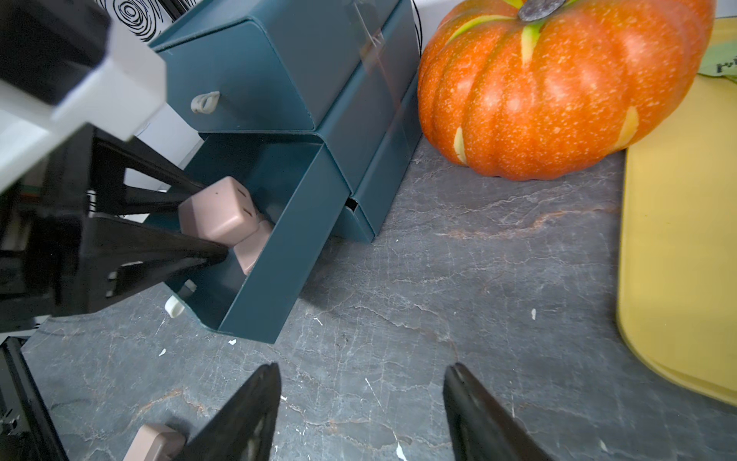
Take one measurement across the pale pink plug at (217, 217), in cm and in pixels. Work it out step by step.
Actual size ≈ 4.3 cm
Edge pixels: (202, 190), (233, 245)
Size in pixels = sqrt((233 - 202)^2 + (245 - 190)^2) = 63 px
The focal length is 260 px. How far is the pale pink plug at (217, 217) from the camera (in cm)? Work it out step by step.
Depth = focal length * actual size / size in pixels = 260 * 4.3 / 63 = 17.7 cm
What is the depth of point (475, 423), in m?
0.072
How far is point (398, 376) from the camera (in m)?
0.229
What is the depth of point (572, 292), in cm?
21.4
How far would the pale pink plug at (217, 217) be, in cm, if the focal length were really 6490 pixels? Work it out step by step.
Depth = focal length * actual size / size in pixels = 6490 * 4.3 / 63 = 443.0 cm
